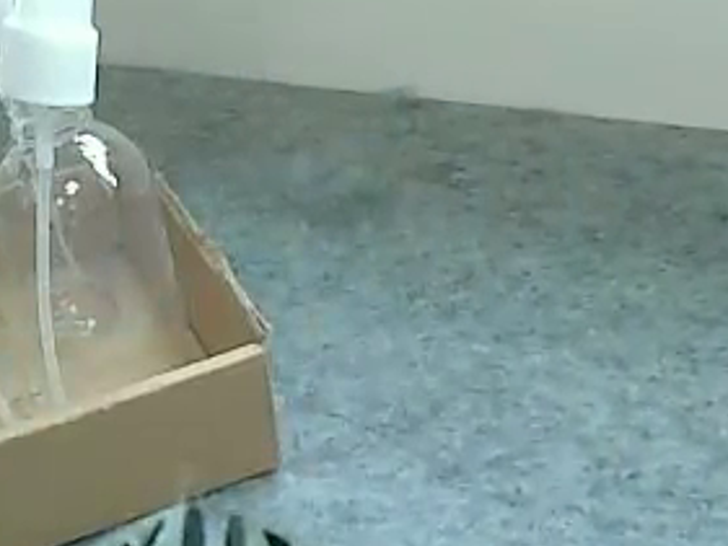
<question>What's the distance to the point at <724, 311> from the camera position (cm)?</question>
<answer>35.1</answer>
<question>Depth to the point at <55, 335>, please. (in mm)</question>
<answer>298</answer>
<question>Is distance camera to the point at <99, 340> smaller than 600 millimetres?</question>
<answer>yes</answer>
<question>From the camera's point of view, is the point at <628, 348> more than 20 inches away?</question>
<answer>no</answer>
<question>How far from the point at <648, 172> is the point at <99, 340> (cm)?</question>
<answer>21.8</answer>
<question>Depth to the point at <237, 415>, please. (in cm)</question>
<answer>29.5</answer>
